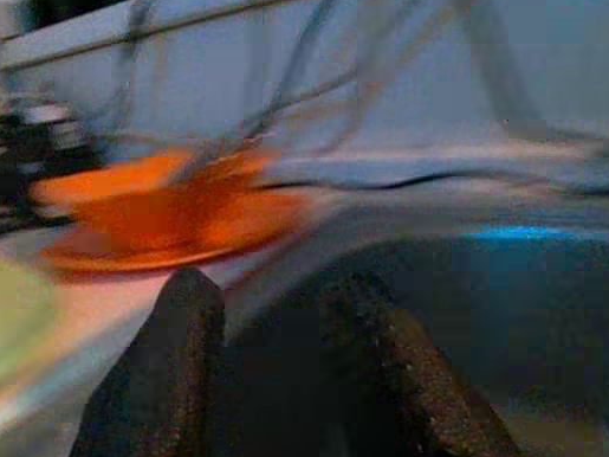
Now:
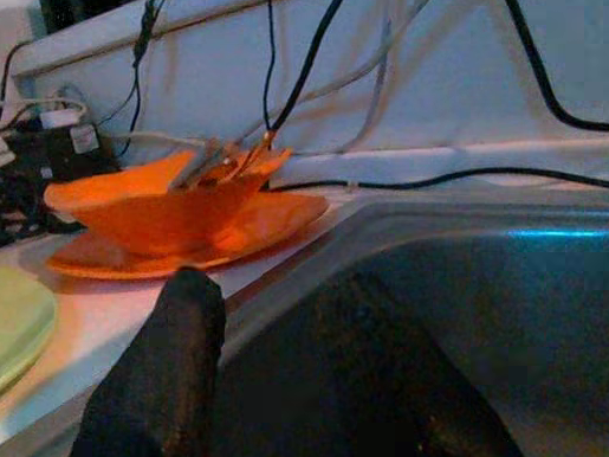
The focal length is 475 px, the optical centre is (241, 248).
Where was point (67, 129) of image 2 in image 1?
[51, 125]
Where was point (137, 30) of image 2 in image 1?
[125, 30]
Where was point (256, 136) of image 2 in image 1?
[239, 137]
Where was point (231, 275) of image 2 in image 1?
[218, 268]
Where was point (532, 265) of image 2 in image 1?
[498, 264]
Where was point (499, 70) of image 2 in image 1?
[471, 81]
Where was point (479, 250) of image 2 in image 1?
[450, 249]
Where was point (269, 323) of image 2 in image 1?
[256, 315]
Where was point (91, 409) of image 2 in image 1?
on the gripper
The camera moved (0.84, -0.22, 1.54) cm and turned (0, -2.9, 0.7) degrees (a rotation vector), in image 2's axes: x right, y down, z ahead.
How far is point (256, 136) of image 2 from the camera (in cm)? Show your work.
Same point in image 1: (239, 137)
Lens distortion: small
Corrected for the turn = (239, 137) rotated by (0, 2.9, -0.7) degrees = (262, 137)
Disparity in x = 262 - 256 = 6 px, too small to triangulate
Estimated depth ≈ 50.8 cm
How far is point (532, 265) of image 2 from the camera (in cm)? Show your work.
Same point in image 1: (498, 264)
Lens distortion: small
Corrected for the turn = (498, 264) rotated by (0, 2.9, -0.7) degrees = (530, 261)
Disparity in y = 261 - 265 = -4 px, too small to triangulate
Estimated depth ≈ 31.5 cm
